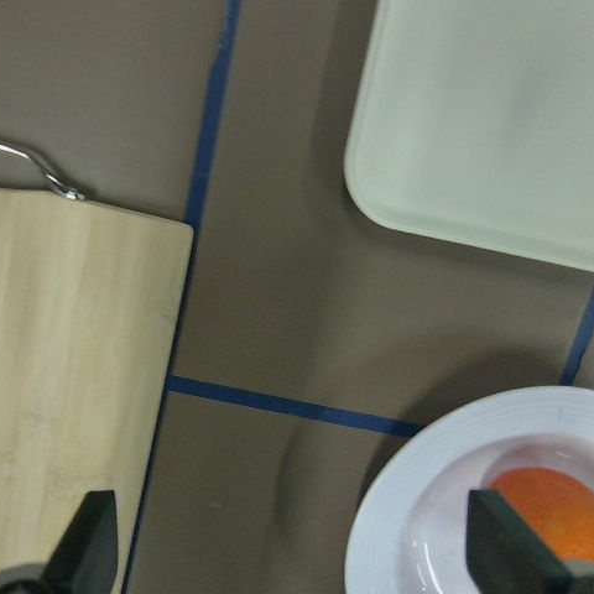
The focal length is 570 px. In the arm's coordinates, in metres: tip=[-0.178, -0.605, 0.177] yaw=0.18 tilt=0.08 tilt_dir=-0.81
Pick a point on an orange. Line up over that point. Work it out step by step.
Orange: at (564, 512)
Spot straight below the gripper: (252, 343)
Offset right in the picture ≈ 0.159 m
Offset up in the picture ≈ -0.082 m
Picture right, in the arm's axes = (cos(yaw), sin(yaw)) = (cos(0.18), sin(0.18)) = (0.984, 0.179)
Picture up, in the arm's axes = (-sin(yaw), cos(yaw)) = (-0.179, 0.984)
Move = offset right · picture right + offset up · picture up = 0.159 · (0.984, 0.179) + (-0.082) · (-0.179, 0.984) = (0.171, -0.052) m
Goal = tip + move = (-0.178, -0.605) + (0.171, -0.052) = (-0.007, -0.657) m
Length of the move = √(0.171² + (-0.052)²) = 0.179 m
Lined up before moving (within 0.02 m)? 0.179 ≥ 0.02, so no
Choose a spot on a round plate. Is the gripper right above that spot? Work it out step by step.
Round plate: at (576, 432)
Spot straight below the gripper: (252, 343)
Offset right in the picture ≈ 0.180 m
Offset up in the picture ≈ -0.050 m
Picture right, in the arm's axes = (cos(yaw), sin(yaw)) = (cos(0.18), sin(0.18)) = (0.984, 0.179)
Picture up, in the arm's axes = (-sin(yaw), cos(yaw)) = (-0.179, 0.984)
Move = offset right · picture right + offset up · picture up = 0.180 · (0.984, 0.179) + (-0.050) · (-0.179, 0.984) = (0.186, -0.017) m
Goal = tip + move = (-0.178, -0.605) + (0.186, -0.017) = (0.008, -0.622) m
Length of the move = √(0.186² + (-0.017)²) = 0.187 m
Lined up (within 0.02 m)? 0.187 ≥ 0.02, so no
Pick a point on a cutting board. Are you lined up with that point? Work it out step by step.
Cutting board: at (9, 316)
Spot straight below the gripper: (252, 343)
Offset right in the picture ≈ -0.134 m
Offset up in the picture ≈ 0.022 m
Picture right, in the arm's axes = (cos(yaw), sin(yaw)) = (cos(0.18), sin(0.18)) = (0.984, 0.179)
Picture up, in the arm's axes = (-sin(yaw), cos(yaw)) = (-0.179, 0.984)
Move = offset right · picture right + offset up · picture up = -0.134 · (0.984, 0.179) + 0.022 · (-0.179, 0.984) = (-0.136, -0.002) m
Goal = tip + move = (-0.178, -0.605) + (-0.136, -0.002) = (-0.314, -0.607) m
Length of the move = √((-0.136)² + (-0.002)²) = 0.136 m
Lined up (within 0.02 m)? 0.136 ≥ 0.02, so no
